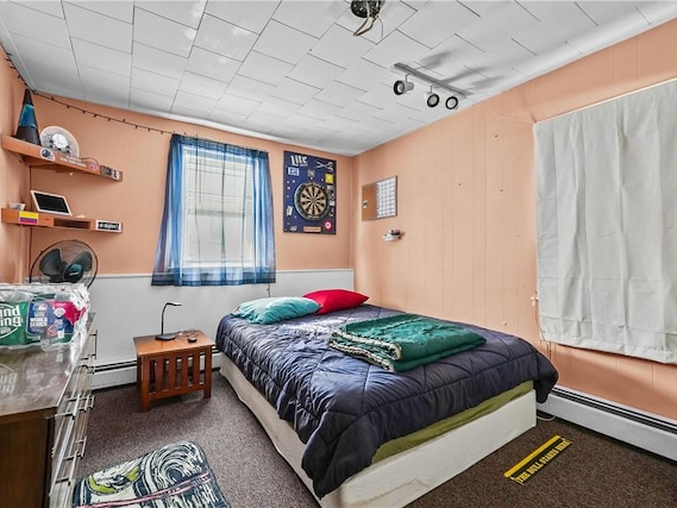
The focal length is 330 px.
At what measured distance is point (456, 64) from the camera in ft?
8.06

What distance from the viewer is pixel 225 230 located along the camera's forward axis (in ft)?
11.6

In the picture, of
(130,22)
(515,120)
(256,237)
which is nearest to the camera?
(130,22)

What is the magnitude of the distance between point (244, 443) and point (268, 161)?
2.90m

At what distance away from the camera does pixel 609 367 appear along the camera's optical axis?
2.26 metres

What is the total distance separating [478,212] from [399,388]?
202 cm

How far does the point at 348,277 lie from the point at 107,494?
332cm

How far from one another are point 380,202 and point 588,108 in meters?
2.23

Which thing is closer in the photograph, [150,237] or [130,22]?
[130,22]

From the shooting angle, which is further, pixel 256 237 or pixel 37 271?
pixel 256 237

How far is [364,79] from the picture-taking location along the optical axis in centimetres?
263

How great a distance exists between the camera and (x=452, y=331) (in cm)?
222

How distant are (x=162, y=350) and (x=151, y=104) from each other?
222 centimetres

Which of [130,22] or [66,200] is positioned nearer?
[130,22]

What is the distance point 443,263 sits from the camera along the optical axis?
3.36m

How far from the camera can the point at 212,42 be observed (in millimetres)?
2135

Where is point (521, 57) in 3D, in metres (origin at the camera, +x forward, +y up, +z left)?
(2.37, 1.41, -1.31)

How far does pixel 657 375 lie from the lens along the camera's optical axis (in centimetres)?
207

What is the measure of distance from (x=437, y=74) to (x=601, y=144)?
125 cm

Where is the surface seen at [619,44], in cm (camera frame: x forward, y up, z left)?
(220, 138, -185)

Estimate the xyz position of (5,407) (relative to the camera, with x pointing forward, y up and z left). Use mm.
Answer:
(869, -422, 916)

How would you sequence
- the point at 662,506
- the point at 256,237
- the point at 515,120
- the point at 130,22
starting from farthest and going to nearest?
the point at 256,237 > the point at 515,120 > the point at 130,22 > the point at 662,506

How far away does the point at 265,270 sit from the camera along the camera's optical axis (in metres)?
3.76
